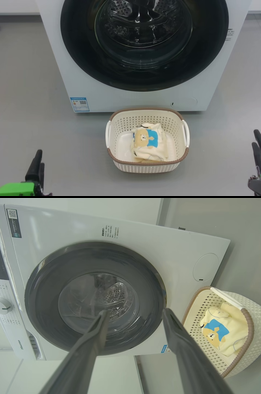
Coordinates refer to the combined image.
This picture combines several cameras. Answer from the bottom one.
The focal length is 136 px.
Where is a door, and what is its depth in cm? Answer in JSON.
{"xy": [44, 293], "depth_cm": 42.8}
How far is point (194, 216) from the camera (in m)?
0.745
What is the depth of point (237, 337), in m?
0.382
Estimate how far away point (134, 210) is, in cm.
92.2
